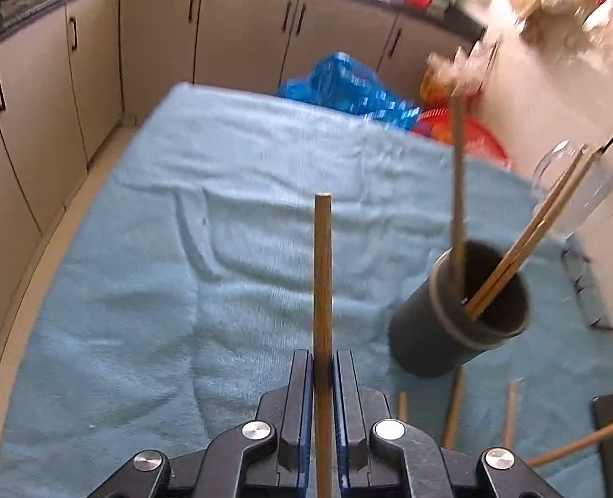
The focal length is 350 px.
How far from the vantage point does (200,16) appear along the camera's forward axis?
1097mm

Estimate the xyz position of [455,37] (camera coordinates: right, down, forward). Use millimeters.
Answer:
(563, -831, 1104)

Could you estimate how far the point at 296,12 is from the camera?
109.0 centimetres

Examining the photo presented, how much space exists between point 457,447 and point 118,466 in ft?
0.862

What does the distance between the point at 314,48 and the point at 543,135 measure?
88.3 cm

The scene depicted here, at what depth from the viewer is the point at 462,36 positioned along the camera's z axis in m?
1.094

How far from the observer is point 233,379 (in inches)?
9.57

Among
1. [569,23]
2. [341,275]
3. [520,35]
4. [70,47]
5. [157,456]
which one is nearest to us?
[157,456]

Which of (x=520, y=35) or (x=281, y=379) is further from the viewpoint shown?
(x=520, y=35)

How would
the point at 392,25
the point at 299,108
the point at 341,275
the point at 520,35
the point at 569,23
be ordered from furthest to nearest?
the point at 392,25, the point at 520,35, the point at 569,23, the point at 299,108, the point at 341,275

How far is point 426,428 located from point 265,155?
333mm

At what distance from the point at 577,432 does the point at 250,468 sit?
396 millimetres

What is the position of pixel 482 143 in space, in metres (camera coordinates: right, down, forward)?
(0.481, -0.298, 0.858)

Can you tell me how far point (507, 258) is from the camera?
0.237 meters

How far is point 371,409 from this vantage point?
0.086 m

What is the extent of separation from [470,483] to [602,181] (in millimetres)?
521

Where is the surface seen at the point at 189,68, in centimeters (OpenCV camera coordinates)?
(-48.8, -75.2, 127.7)

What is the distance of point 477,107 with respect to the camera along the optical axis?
42.82 inches

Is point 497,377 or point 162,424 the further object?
point 497,377

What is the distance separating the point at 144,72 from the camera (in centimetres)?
127.7

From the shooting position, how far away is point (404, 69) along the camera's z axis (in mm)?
1241

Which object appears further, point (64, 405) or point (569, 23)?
point (569, 23)

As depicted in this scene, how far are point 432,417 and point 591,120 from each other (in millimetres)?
770
